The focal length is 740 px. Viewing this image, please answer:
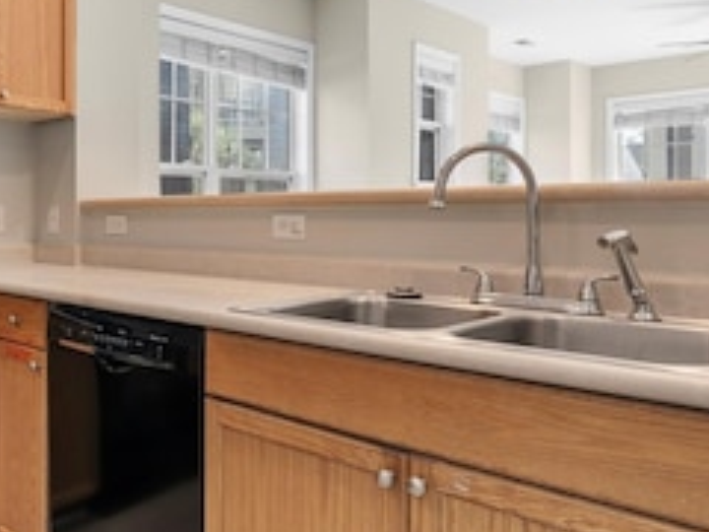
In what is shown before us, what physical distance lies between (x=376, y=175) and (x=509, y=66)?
11.3 ft

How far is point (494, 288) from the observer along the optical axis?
1.88 m

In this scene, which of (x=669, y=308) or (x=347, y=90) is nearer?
(x=669, y=308)

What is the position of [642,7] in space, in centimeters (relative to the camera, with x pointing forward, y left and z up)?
(625, -195, 190)

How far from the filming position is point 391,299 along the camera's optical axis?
1.90m

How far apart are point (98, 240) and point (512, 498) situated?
78.1 inches

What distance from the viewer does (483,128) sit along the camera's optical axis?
666 cm

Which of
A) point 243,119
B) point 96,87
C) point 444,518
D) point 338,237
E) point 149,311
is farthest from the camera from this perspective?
point 243,119

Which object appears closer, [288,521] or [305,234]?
[288,521]

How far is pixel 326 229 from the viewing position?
217 cm

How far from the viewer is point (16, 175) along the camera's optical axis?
277cm

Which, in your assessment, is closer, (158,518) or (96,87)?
(158,518)

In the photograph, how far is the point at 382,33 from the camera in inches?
209

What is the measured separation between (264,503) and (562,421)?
598 mm

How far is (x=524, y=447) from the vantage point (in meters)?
1.18

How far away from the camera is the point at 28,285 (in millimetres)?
1928

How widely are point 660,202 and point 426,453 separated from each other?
30.6 inches

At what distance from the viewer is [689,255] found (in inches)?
67.0

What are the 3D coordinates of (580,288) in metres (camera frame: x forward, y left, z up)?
(1.78, -0.44, -0.04)

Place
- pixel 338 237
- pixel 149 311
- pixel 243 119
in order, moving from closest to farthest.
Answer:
1. pixel 149 311
2. pixel 338 237
3. pixel 243 119

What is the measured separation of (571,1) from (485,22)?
0.62 m

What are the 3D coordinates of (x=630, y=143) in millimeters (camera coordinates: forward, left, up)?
(8471, -2528, 1231)

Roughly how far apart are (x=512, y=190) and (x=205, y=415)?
2.80ft
